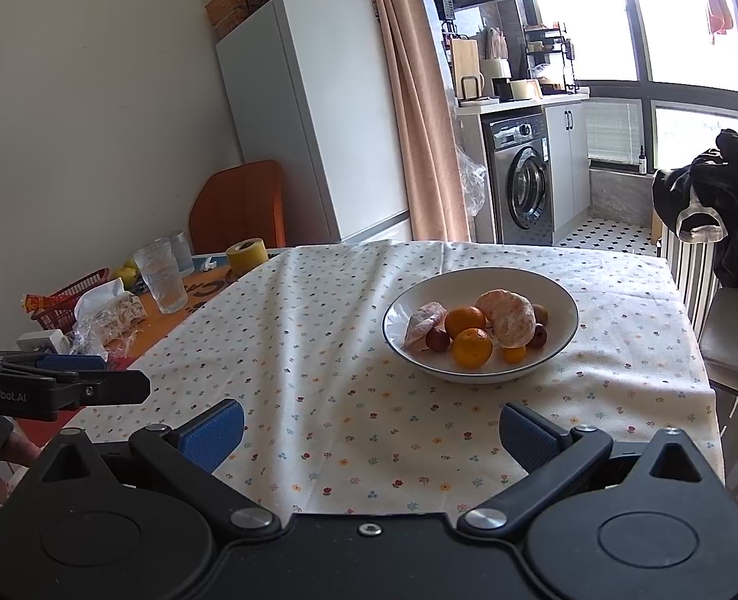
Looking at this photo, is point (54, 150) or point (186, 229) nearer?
point (54, 150)

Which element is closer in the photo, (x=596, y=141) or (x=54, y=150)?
(x=54, y=150)

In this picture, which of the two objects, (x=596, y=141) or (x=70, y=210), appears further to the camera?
(x=596, y=141)

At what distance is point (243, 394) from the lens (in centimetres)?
43.5

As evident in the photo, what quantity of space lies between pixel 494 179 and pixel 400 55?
777mm

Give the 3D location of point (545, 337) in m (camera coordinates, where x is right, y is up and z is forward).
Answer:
(0.182, -0.038, 0.383)

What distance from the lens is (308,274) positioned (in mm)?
703

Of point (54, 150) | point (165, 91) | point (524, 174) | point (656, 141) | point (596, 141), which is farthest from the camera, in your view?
point (596, 141)

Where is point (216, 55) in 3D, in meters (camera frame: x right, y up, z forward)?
(-0.631, 1.019, 1.349)

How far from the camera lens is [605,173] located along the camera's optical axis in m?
2.40

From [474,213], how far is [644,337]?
143.5cm

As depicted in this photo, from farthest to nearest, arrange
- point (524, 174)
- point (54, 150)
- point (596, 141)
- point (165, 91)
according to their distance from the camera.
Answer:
point (596, 141) > point (524, 174) > point (165, 91) > point (54, 150)

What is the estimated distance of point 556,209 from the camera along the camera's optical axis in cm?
223.5

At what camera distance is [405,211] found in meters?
1.48

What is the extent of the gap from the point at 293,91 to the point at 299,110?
0.219ft

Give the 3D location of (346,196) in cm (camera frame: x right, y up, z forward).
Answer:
(-7.5, 34.1, 129.1)

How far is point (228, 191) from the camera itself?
1.44 meters

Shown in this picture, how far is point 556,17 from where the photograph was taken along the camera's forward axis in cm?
216.9

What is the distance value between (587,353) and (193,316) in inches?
22.98

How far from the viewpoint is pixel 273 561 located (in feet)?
0.15

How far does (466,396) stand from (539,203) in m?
2.01

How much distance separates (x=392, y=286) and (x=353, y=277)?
86 mm

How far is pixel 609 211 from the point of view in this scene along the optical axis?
8.221 feet
